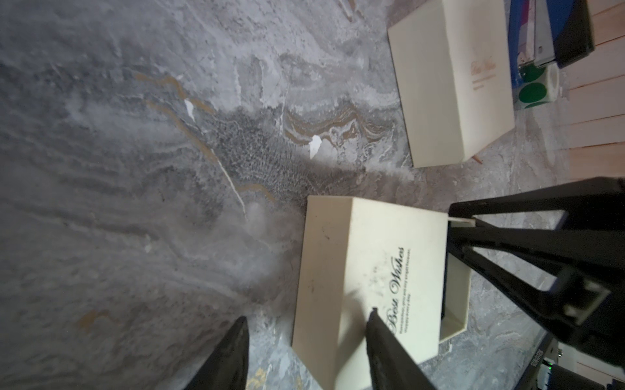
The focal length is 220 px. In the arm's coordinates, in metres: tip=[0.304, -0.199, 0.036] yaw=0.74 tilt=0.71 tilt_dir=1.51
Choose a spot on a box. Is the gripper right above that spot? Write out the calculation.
Box: at (450, 39)
Where the gripper would land: (284, 302)
Gap right in the picture ~ 0.085 m
Gap up in the picture ~ 0.135 m
Picture right, in the arm's axes = (cos(yaw), sin(yaw)) = (cos(0.74), sin(0.74)) = (0.738, 0.674)
Picture up, in the arm's axes = (-sin(yaw), cos(yaw)) = (-0.674, 0.738)
Move = gap right * picture right + gap up * picture up = 0.085 * (0.738, 0.674) + 0.135 * (-0.674, 0.738) = (-0.028, 0.157) m
Goal = tip + move = (0.304, -0.199) + (-0.028, 0.157) = (0.276, -0.042) m
Distance to move = sqrt((-0.028)**2 + 0.157**2) = 0.159 m
Lined up (within 0.02 m)? 0.159 >= 0.02, so no
